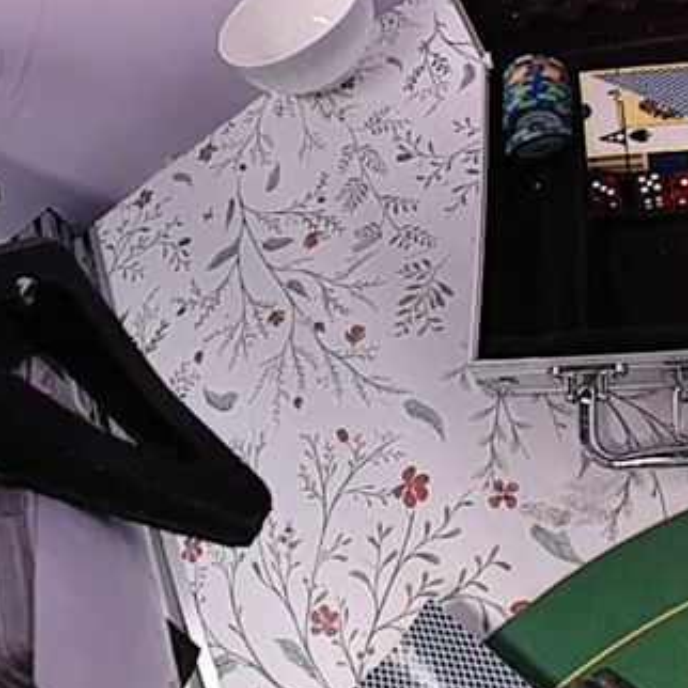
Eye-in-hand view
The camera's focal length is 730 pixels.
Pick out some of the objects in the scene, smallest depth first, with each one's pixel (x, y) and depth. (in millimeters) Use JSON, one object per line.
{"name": "red dice", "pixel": [605, 193], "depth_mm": 336}
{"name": "poker chip", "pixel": [537, 90], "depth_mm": 358}

